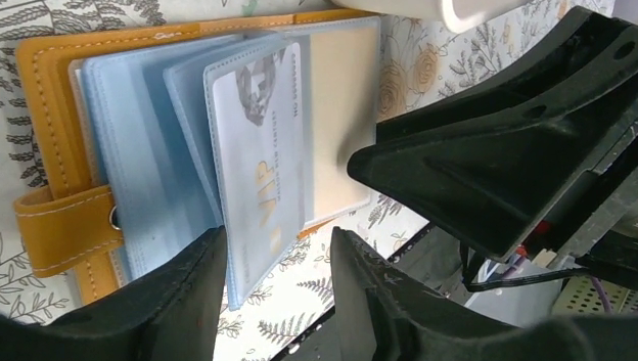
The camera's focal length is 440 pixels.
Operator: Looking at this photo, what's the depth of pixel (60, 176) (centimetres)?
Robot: 12.0 centimetres
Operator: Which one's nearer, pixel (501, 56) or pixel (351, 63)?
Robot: pixel (351, 63)
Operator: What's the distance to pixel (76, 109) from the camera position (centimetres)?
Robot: 11.9 centimetres
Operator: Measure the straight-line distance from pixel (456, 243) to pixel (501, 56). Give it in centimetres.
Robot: 15.4 centimetres
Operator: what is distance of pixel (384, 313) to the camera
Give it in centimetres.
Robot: 7.7 centimetres
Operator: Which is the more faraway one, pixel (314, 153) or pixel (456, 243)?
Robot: pixel (456, 243)
